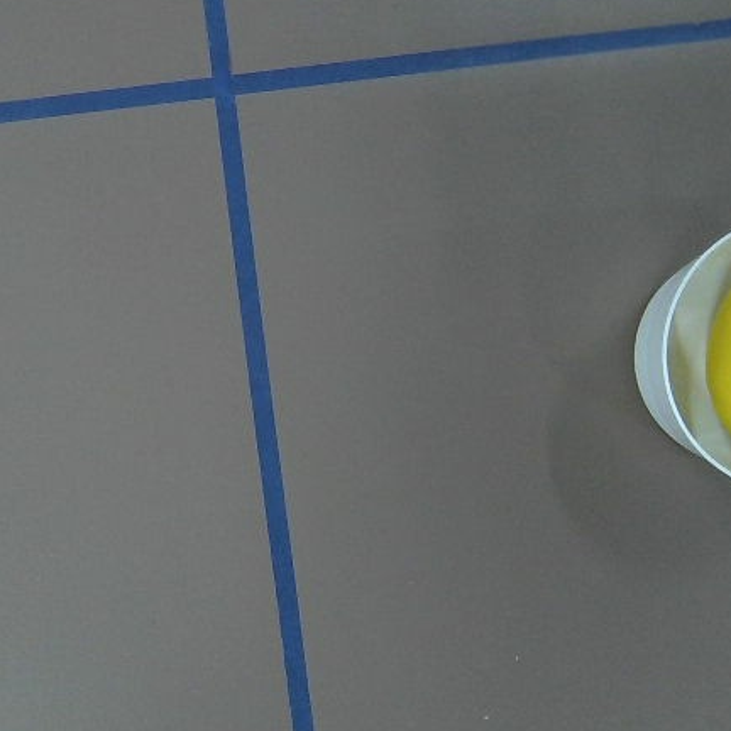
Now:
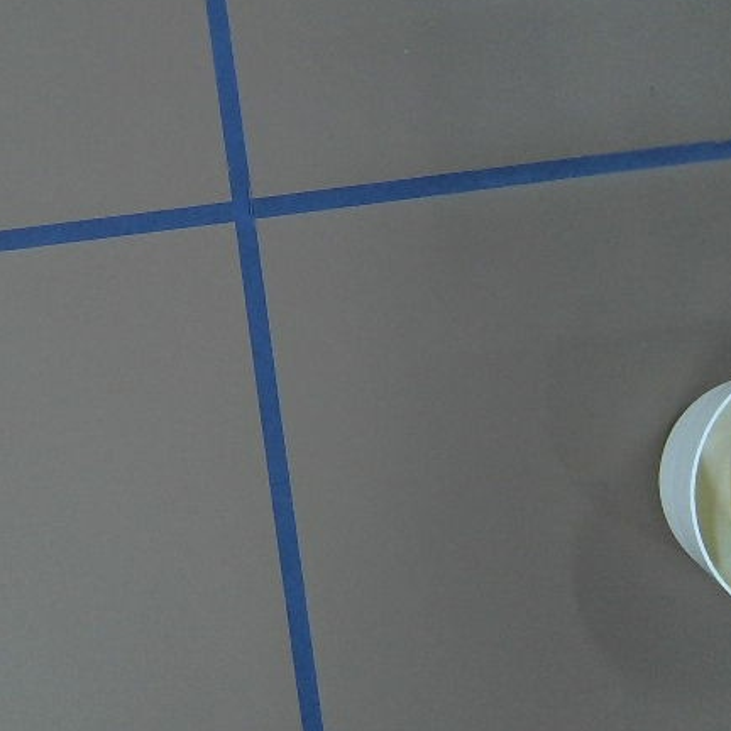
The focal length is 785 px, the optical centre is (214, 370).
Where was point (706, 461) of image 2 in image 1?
[681, 337]
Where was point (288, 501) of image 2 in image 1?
[265, 376]
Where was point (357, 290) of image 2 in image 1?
[336, 167]
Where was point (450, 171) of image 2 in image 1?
[429, 50]
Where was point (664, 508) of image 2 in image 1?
[639, 385]
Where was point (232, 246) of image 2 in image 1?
[212, 122]
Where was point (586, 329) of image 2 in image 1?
[563, 207]
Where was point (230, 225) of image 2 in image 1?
[210, 101]
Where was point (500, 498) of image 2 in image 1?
[475, 375]
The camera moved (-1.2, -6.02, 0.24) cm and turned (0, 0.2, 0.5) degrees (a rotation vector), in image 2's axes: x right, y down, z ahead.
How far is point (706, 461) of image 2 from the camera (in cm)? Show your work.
In image 1: (681, 337)
Lens distortion: small
Corrected for the turn = (681, 337) rotated by (0, -0.2, -0.5) degrees = (677, 333)
Disparity in y = 333 − 461 = -128 px
Pixels from centre = 333 − 370 = -37 px
Depth = (focal length × move down − pixels from centre × move ahead) / disparity = (785 × (-6.02) − (-37) × 0.24) / (-128) = (-4725.7 − (-8.88)) / (-128) = -4716.82 / (-128) = 36.9 cm
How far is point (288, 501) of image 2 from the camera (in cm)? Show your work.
In image 1: (265, 376)
Lens distortion: small
Corrected for the turn = (265, 376) rotated by (0, -0.2, -0.5) degrees = (262, 376)
Disparity in y = 376 − 501 = -125 px
Pixels from centre = 376 − 370 = 6 px
Depth = (focal length × move down − pixels from centre × move ahead) / disparity = (785 × (-6.02) − 6 × 0.24) / (-125) = (-4725.7 − 1.44) / (-125) = -4727.14 / (-125) = 37.8 cm
